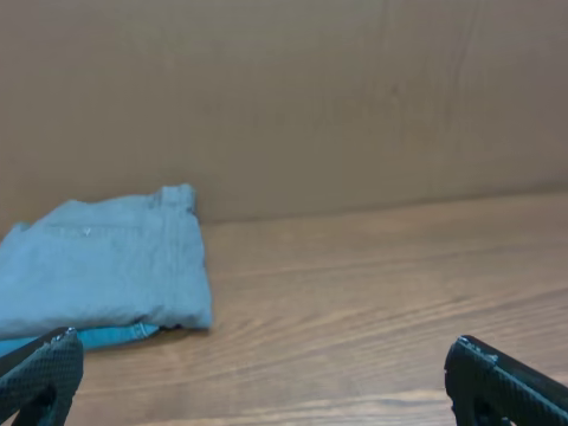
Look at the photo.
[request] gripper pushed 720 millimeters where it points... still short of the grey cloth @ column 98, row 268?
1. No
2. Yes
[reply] 1. No
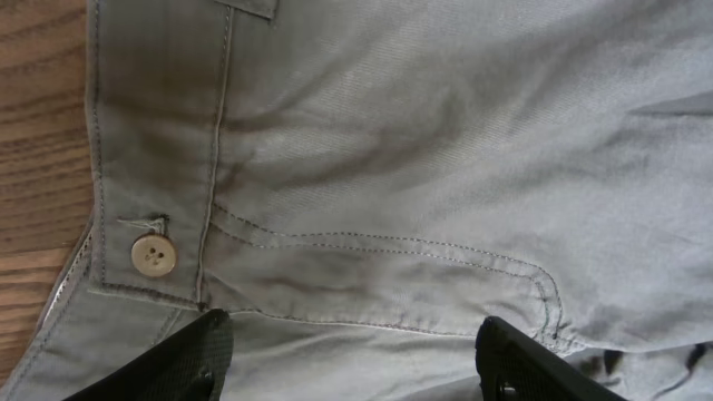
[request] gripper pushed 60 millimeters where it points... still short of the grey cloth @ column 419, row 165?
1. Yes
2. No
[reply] 1. Yes
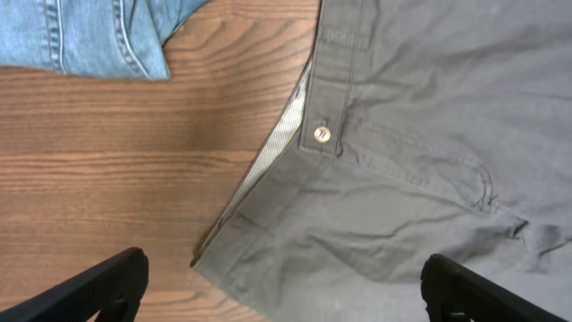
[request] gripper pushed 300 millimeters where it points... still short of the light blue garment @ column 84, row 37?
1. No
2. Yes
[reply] 1. No
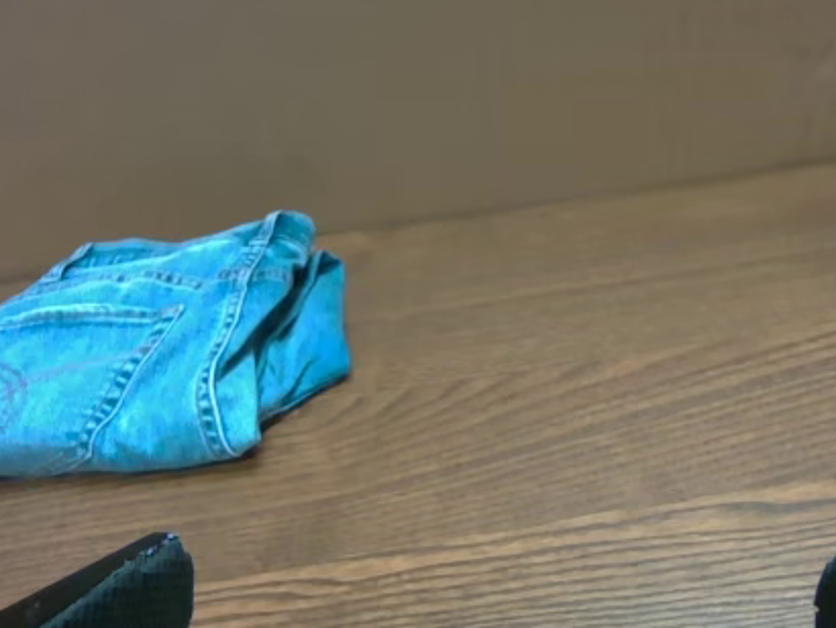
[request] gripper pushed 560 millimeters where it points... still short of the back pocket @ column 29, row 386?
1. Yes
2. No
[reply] 2. No
